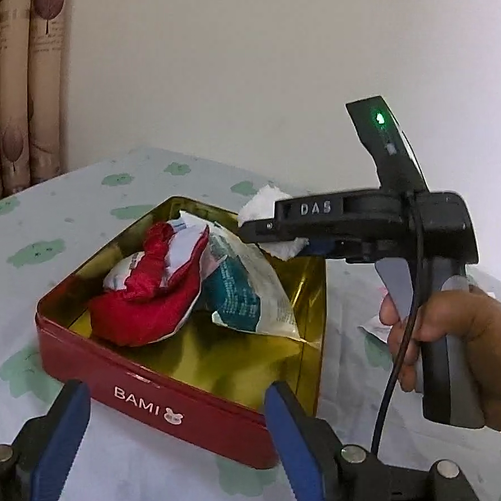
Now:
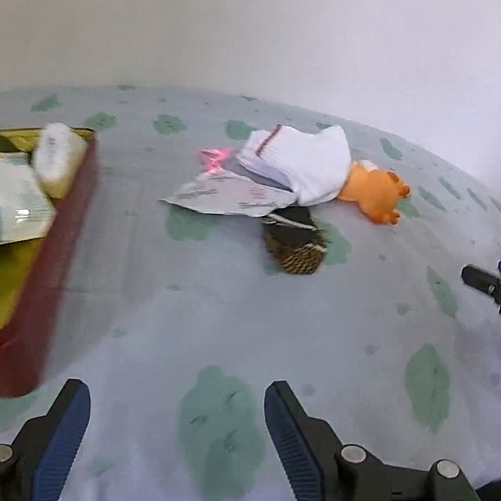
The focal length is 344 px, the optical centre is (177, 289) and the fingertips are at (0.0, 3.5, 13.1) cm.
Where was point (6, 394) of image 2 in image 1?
[253, 466]
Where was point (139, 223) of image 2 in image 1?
[346, 343]
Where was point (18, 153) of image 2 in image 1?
[250, 244]
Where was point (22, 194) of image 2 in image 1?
[274, 294]
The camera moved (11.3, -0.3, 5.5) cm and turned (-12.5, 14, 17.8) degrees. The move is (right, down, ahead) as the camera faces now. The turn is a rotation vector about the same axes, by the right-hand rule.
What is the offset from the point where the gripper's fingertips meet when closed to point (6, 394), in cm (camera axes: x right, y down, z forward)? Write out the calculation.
Match in image 1: (253, 466)
Lens distortion: too large to triangulate
Depth ≈ 15.4 cm
Right of the camera ≈ -8.7 cm
Down from the camera ≈ 5.4 cm
From the fingertips = (right, down, depth) − fingertips = (-8.7, 5.4, 15.4) − (0.0, 3.5, 13.1) = (-8.7, 1.9, 2.3) cm
Would closing now pinch that exact spot? no
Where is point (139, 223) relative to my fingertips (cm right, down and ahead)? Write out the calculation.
Match in image 1: (346, 343)
Lens distortion: too large to triangulate
Depth ≈ 27.0 cm
Right of the camera ≈ -3.1 cm
Down from the camera ≈ -5.3 cm
From the fingertips = (right, down, depth) − fingertips = (-3.1, -5.3, 27.0) − (0.0, 3.5, 13.1) = (-3.1, -8.8, 13.9) cm
Would closing now pinch that exact spot? no
